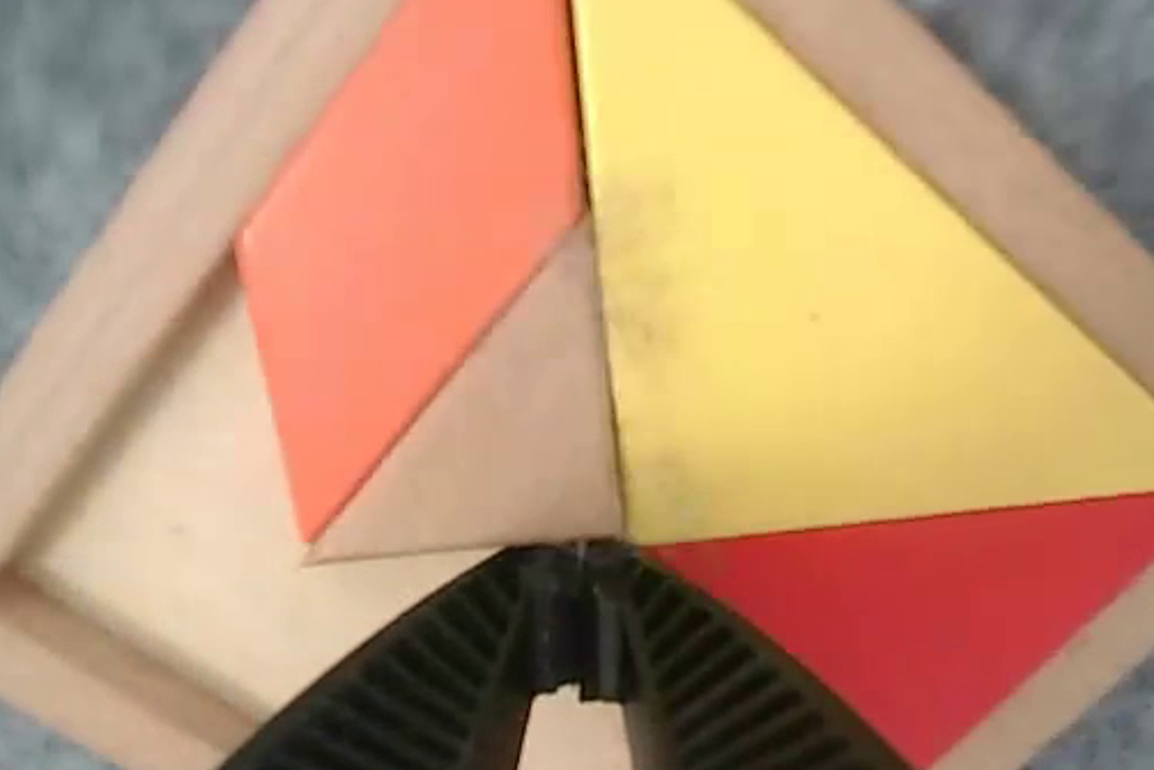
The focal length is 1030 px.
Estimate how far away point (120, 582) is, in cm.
12.6
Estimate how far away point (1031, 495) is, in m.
0.119
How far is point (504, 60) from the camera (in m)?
0.101
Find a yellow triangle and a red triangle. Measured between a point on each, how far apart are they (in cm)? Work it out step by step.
Yellow triangle: at (831, 355), depth: about 11.2 cm
Red triangle: at (922, 614), depth: about 12.4 cm
Gap in the image plane: about 3.3 cm
Depth gap = 12.4 - 11.2 = 1.2 cm
Total distance = sqrt(gap in the image plane^2 + depth gap^2) = sqrt(3.3^2 + 1.2^2) = 3.5 cm
